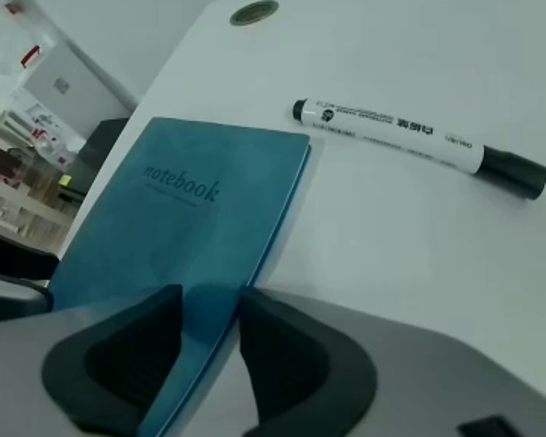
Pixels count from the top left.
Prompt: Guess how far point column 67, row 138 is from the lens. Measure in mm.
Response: around 722 mm

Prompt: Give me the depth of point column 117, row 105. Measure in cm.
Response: around 83.0 cm

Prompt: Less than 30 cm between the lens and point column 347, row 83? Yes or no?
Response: yes

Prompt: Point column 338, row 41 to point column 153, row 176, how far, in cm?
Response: around 19.7 cm

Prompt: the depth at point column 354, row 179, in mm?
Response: around 128 mm

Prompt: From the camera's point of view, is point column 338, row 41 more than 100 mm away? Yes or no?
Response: yes

